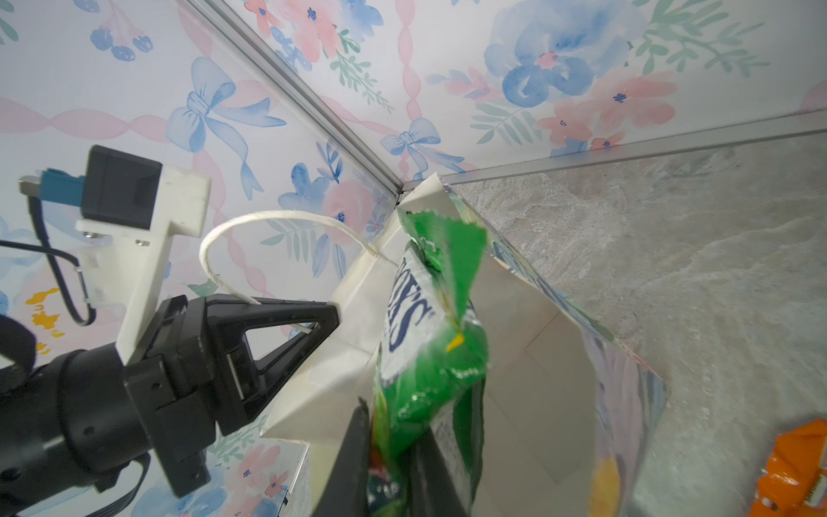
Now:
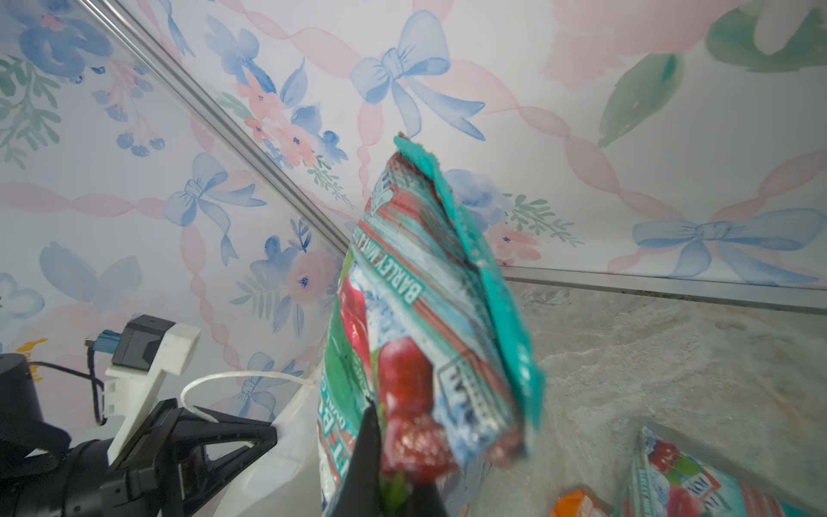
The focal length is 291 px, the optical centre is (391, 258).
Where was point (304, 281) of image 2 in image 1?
[340, 217]
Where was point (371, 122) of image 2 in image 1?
out of view
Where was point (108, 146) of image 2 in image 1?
[83, 46]
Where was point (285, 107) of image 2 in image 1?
out of view
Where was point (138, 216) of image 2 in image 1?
[137, 139]
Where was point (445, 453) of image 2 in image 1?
moved
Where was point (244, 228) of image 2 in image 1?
[265, 153]
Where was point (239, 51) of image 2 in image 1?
out of view
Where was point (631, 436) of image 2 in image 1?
out of view
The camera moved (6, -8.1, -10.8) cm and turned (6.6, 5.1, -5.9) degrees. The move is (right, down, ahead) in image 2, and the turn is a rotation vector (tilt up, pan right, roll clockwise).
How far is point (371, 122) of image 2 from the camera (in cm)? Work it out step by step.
In image 1: out of view, so can't triangulate
Estimated depth ≈ 43.5 cm
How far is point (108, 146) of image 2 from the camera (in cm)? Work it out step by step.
In image 1: (83, 46)
Lens distortion: small, but non-square pixels can throw off triangulation
Estimated depth ≈ 47.0 cm
